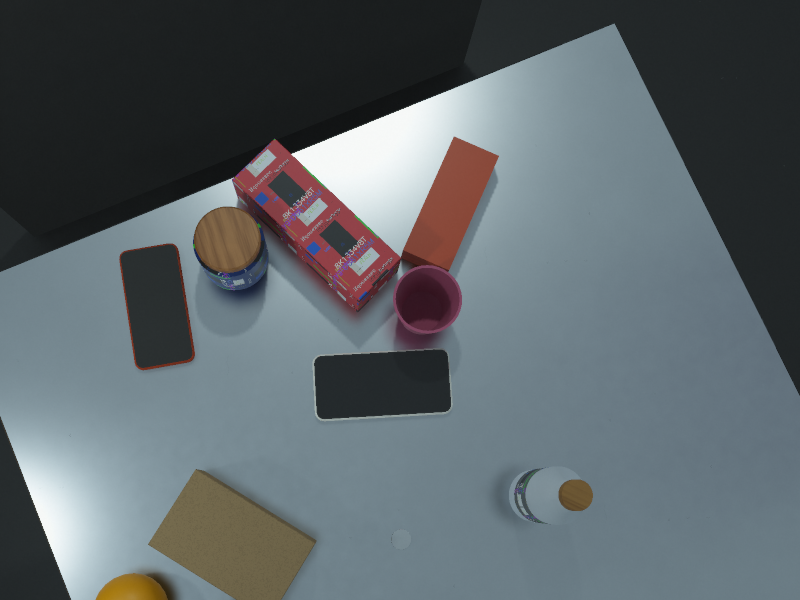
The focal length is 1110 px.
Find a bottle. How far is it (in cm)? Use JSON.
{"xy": [549, 495], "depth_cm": 110.5}
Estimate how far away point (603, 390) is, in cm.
130.6
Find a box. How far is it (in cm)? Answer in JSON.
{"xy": [231, 540], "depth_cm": 117.5}
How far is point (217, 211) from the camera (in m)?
1.210
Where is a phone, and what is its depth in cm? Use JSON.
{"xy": [156, 306], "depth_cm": 128.5}
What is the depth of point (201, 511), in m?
1.178
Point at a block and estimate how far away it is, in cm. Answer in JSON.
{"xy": [449, 205], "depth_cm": 129.2}
